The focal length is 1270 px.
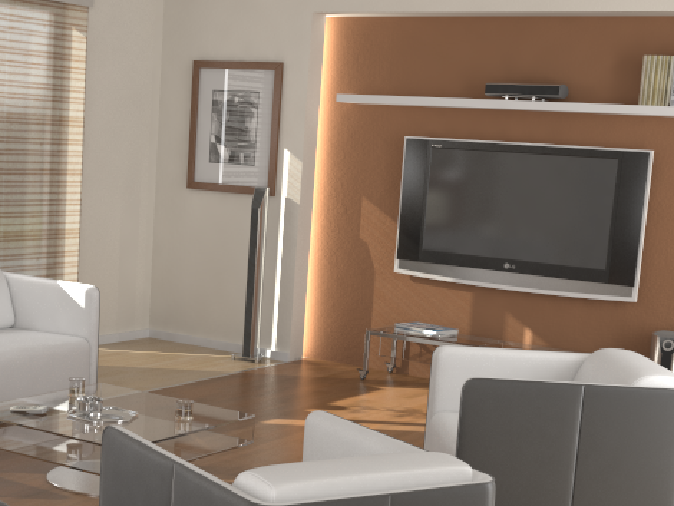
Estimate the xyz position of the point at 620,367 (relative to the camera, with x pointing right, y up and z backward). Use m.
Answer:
(1.13, -0.46, -5.16)

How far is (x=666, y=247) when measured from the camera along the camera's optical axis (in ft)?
24.9

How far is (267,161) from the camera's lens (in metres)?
8.65

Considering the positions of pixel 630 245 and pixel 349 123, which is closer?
pixel 630 245

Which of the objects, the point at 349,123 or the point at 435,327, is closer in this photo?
the point at 435,327

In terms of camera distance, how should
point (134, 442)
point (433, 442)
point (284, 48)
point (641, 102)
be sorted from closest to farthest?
point (134, 442)
point (433, 442)
point (641, 102)
point (284, 48)

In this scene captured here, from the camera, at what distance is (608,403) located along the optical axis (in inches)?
192

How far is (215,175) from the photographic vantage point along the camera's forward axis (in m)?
8.87

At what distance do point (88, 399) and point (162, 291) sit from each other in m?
3.86

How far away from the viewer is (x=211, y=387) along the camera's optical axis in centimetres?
756

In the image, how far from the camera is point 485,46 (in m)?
8.11

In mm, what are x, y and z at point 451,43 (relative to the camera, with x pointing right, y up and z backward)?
(708, 1308, -8226)

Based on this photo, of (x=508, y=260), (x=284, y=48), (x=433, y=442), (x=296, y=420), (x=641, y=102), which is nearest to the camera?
(x=433, y=442)

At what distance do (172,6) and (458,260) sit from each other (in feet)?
9.00

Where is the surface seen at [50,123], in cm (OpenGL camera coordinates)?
(-184, 83, -815)

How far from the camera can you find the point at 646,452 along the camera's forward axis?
491cm

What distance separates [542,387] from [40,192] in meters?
4.31

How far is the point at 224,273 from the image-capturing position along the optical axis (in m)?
8.89

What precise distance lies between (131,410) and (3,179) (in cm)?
288

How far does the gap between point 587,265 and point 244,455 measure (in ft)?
8.94

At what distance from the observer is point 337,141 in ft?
28.4

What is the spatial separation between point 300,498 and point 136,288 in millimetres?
6191
